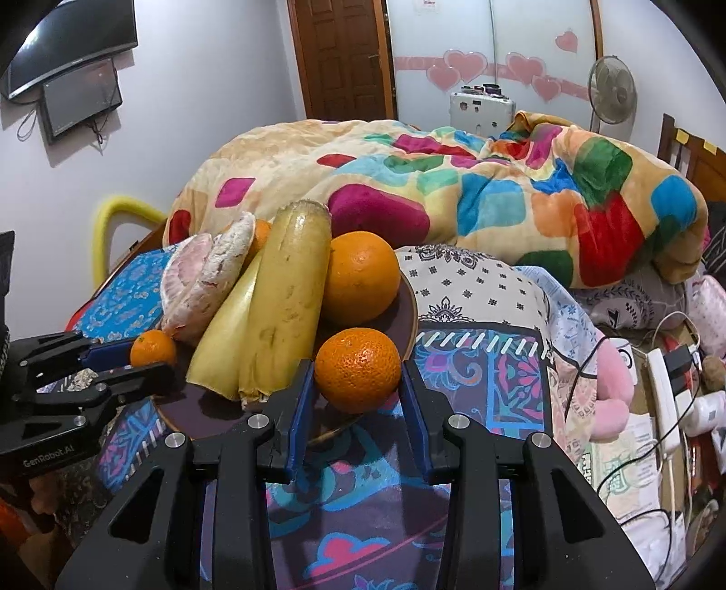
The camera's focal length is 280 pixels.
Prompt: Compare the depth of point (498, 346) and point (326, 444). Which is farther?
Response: Point (498, 346).

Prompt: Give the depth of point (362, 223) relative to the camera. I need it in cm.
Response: Approx. 38.5 cm.

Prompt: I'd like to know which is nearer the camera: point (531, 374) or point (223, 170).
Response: Point (531, 374).

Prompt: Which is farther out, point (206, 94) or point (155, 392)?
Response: Point (206, 94).

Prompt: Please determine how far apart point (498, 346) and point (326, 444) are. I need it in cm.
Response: Approx. 12.0 cm.

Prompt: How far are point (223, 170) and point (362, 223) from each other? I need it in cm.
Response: Approx. 46.2 cm.

